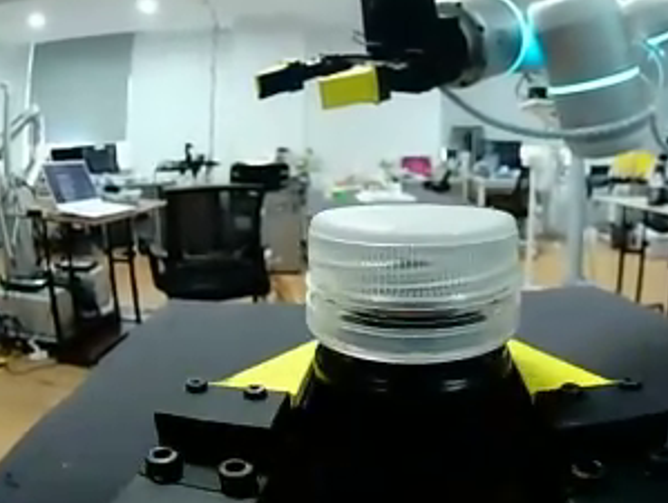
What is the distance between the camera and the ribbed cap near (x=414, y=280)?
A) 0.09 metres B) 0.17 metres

A)

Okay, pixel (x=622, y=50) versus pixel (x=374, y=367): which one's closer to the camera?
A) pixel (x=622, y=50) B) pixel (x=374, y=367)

B)

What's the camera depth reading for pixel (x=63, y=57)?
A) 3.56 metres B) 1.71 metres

A)

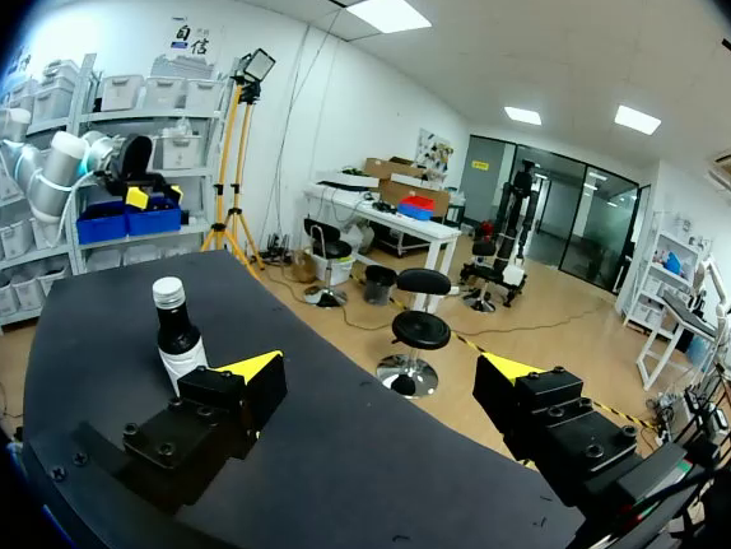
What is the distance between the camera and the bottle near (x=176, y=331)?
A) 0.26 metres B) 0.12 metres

A)

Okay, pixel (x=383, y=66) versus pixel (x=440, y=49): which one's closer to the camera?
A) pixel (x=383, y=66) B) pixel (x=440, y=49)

B)

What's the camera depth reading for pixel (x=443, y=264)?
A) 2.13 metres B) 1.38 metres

A)

